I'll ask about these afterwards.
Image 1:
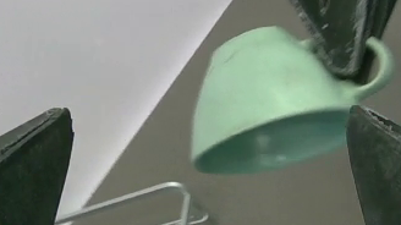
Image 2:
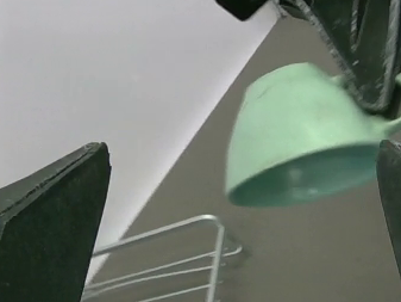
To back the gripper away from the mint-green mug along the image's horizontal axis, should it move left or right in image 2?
left

